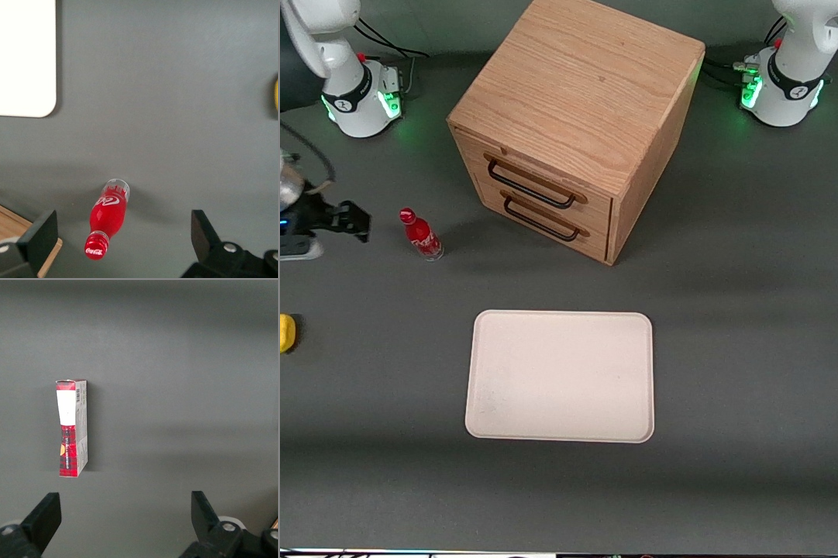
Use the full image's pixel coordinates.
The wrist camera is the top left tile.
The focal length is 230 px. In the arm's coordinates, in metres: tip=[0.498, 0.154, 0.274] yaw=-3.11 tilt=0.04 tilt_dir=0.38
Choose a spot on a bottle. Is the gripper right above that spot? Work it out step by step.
Bottle: at (106, 217)
Going straight down, the gripper lands at: (137, 143)
Error right in the picture ≈ -0.040 m
Error up in the picture ≈ -0.083 m
Picture right, in the arm's axes = (cos(yaw), sin(yaw)) = (cos(-3.11), sin(-3.11)) = (-1.000, -0.032)
Picture up, in the arm's axes = (-sin(yaw), cos(yaw)) = (0.032, -1.000)
Move = error right · picture right + error up · picture up = -0.040 · (-1.000, -0.032) + (-0.083) · (0.032, -1.000) = (0.037, 0.084) m
Target = tip + move = (0.498, 0.154) + (0.037, 0.084) = (0.535, 0.238) m
Length of the move = √(0.037² + 0.084²) = 0.092 m
Lined up (within 0.02 m)? 0.092 ≥ 0.02, so no
